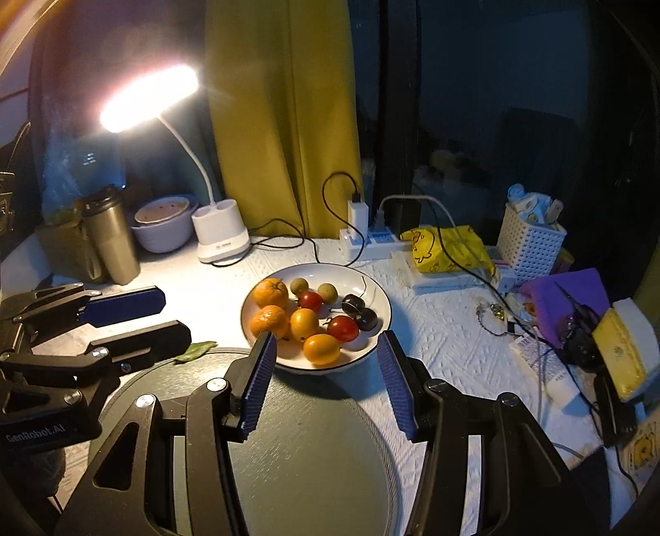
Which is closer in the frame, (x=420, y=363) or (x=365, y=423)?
(x=420, y=363)

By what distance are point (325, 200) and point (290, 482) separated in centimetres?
40.3

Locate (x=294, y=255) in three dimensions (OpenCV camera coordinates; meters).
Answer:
(-0.056, -0.025, 0.443)

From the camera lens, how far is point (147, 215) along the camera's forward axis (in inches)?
16.52

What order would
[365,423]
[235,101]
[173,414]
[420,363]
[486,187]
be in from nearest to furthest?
[173,414] → [420,363] → [365,423] → [235,101] → [486,187]

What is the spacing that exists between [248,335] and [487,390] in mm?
269

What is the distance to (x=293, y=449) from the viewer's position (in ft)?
0.59

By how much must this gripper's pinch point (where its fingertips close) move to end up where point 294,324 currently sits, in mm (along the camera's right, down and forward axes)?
(-35, 23, 140)

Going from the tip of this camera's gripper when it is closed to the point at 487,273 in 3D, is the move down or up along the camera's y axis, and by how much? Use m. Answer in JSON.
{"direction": "up", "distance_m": 0.030}

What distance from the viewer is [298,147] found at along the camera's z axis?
0.39m

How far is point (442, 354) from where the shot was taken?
0.859 feet

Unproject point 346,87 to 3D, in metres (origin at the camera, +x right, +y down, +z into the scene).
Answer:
(0.028, -0.254, 0.287)

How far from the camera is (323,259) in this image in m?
0.43

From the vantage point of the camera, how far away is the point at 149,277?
0.38 metres

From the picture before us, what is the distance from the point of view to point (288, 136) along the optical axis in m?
0.37

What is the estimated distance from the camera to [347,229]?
0.46 meters

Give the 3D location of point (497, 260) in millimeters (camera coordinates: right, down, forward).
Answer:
(286, -15, 357)

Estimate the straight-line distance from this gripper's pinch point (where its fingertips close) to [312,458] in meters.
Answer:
0.13

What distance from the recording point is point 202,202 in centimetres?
44.2

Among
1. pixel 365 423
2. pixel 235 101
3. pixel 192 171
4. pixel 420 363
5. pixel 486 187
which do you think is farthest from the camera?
pixel 486 187

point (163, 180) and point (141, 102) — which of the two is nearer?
point (141, 102)

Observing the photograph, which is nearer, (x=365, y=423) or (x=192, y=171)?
(x=365, y=423)

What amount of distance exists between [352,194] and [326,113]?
0.477 feet

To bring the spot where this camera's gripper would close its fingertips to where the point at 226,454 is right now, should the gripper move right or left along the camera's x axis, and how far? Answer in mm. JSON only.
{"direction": "left", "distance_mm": 29}

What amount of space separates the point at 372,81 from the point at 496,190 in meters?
0.36

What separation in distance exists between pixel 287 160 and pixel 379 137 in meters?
0.18

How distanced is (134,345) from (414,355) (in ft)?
0.87
